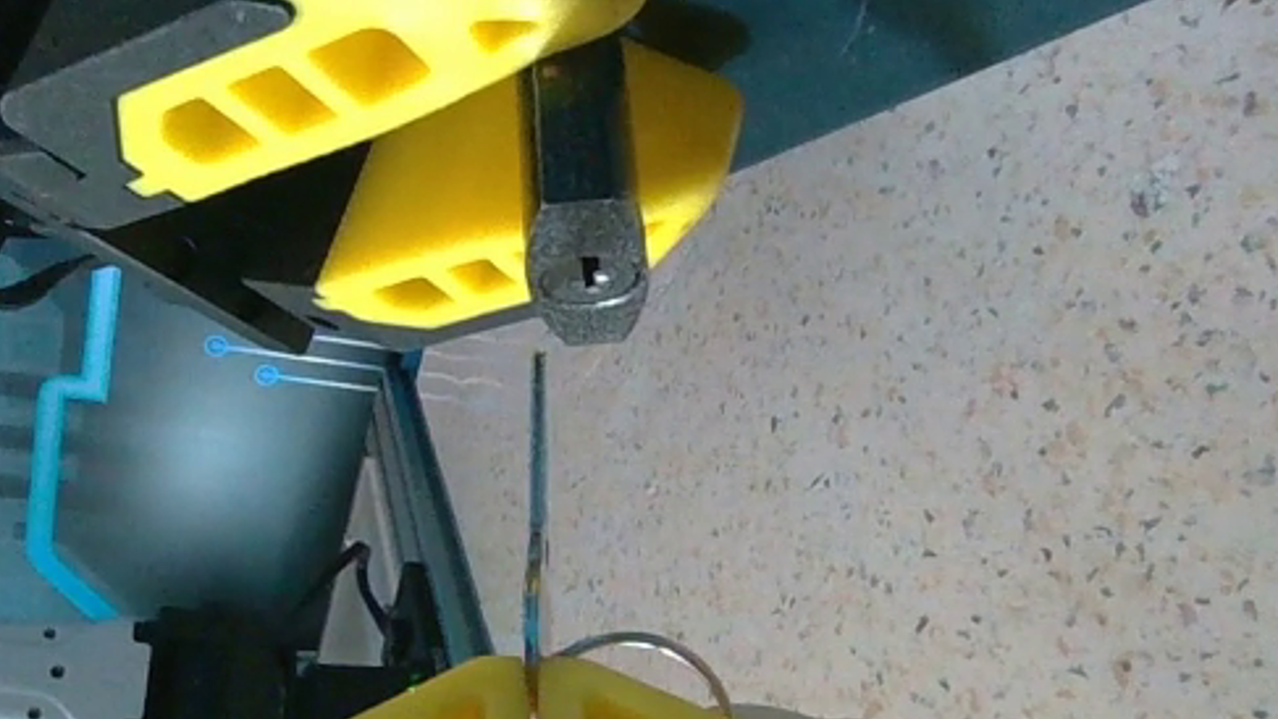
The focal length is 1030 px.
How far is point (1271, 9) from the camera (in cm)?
15.7
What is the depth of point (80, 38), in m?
0.108
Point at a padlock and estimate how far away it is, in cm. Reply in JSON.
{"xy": [581, 203], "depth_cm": 10.2}
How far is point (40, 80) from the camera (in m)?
0.109
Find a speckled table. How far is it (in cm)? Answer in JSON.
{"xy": [1045, 347], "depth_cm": 19.0}
